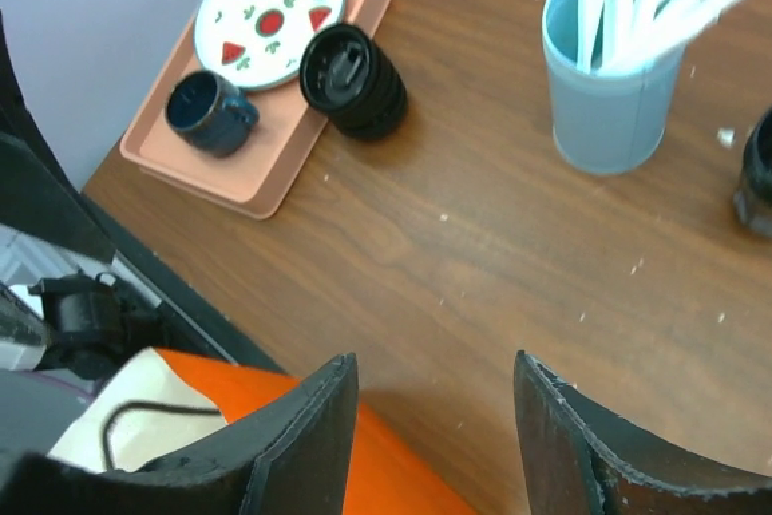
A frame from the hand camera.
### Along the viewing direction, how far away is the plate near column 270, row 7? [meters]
It's about 0.643 m away.

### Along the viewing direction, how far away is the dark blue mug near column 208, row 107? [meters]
It's about 0.586 m away.

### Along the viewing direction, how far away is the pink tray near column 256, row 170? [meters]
It's about 0.605 m away.

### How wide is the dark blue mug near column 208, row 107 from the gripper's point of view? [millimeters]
Best guess: 95 mm.

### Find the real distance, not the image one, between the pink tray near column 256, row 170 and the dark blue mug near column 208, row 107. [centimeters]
Somewhere around 8.5 cm.

